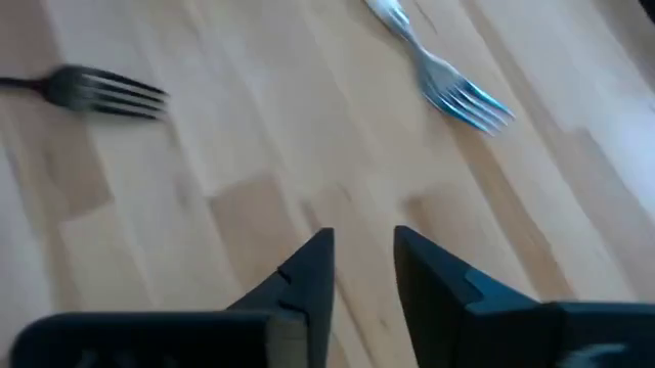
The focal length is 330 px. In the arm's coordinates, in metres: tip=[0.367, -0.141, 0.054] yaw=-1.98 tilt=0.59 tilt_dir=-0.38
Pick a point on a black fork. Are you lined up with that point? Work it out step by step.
Black fork: at (83, 88)
Where the gripper would land: (356, 247)
Offset right in the picture: about -0.145 m
Offset up in the picture: about 0.081 m
Picture right, in the arm's axes = (cos(yaw), sin(yaw)) = (cos(-1.98), sin(-1.98)) = (-0.398, -0.917)
Picture up, in the arm's axes = (-sin(yaw), cos(yaw)) = (0.917, -0.398)
Move = offset right * picture right + offset up * picture up = -0.145 * (-0.398, -0.917) + 0.081 * (0.917, -0.398) = (0.132, 0.101) m
Target = tip + move = (0.367, -0.141) + (0.132, 0.101) = (0.499, -0.040) m
Distance to move = sqrt(0.132^2 + 0.101^2) = 0.166 m
Lined up (within 0.02 m)? 0.166 >= 0.02, so no
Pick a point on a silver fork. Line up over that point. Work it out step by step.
Silver fork: at (455, 96)
Where the gripper would land: (356, 247)
Offset right in the picture: about 0.056 m
Offset up in the picture: about 0.083 m
Picture right, in the arm's axes = (cos(yaw), sin(yaw)) = (cos(-1.98), sin(-1.98)) = (-0.398, -0.917)
Picture up, in the arm's axes = (-sin(yaw), cos(yaw)) = (0.917, -0.398)
Move = offset right * picture right + offset up * picture up = 0.056 * (-0.398, -0.917) + 0.083 * (0.917, -0.398) = (0.054, -0.084) m
Target = tip + move = (0.367, -0.141) + (0.054, -0.084) = (0.421, -0.225) m
Distance to move = sqrt(0.054^2 + (-0.084)^2) = 0.100 m
Lined up before the move (within 0.02 m)? 0.100 >= 0.02, so no
